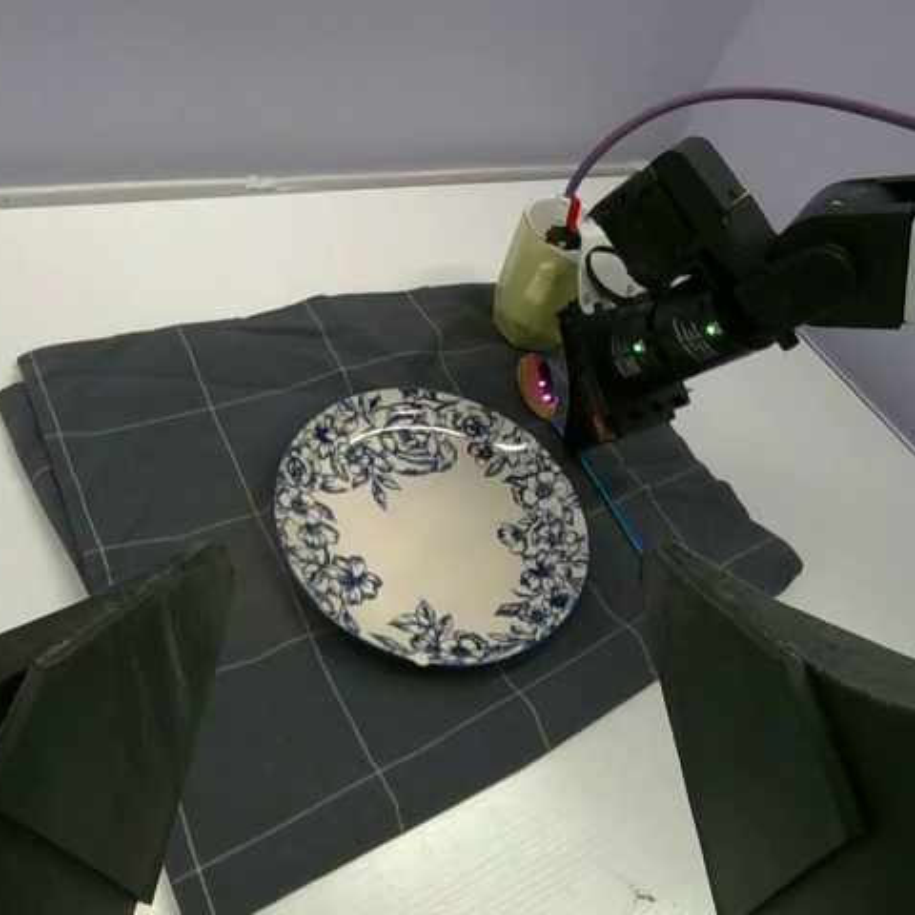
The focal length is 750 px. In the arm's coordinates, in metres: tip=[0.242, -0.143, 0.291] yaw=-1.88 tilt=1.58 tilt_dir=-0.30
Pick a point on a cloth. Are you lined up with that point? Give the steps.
Cloth: pixel (334, 744)
Spot straight below the gripper: (284, 859)
Offset right in the image ≈ 0.018 m
Offset up in the image ≈ 0.057 m
Image right, in the arm's axes = (cos(yaw), sin(yaw)) = (cos(-1.88), sin(-1.88)) = (-0.304, -0.953)
Image up, in the arm's axes = (-sin(yaw), cos(yaw)) = (0.953, -0.304)
Move = offset right * image right + offset up * image up = 0.018 * (-0.304, -0.953) + 0.057 * (0.953, -0.304) = (0.049, -0.034) m
New position = tip + move = (0.242, -0.143) + (0.049, -0.034) = (0.291, -0.177) m
Distance to move = sqrt(0.049^2 + (-0.034)^2) = 0.060 m
Lined up (within 0.02 m)? 0.060 >= 0.02, so no
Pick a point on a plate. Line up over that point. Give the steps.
Plate: pixel (431, 525)
Spot straight below the gripper: (284, 859)
Offset right in the image ≈ 0.066 m
Offset up in the image ≈ 0.208 m
Image right, in the arm's axes = (cos(yaw), sin(yaw)) = (cos(-1.88), sin(-1.88)) = (-0.304, -0.953)
Image up, in the arm's axes = (-sin(yaw), cos(yaw)) = (0.953, -0.304)
Move = offset right * image right + offset up * image up = 0.066 * (-0.304, -0.953) + 0.208 * (0.953, -0.304) = (0.178, -0.126) m
New position = tip + move = (0.242, -0.143) + (0.178, -0.126) = (0.420, -0.269) m
Distance to move = sqrt(0.178^2 + (-0.126)^2) = 0.218 m
Already lined up (within 0.02 m)? 0.218 >= 0.02, so no
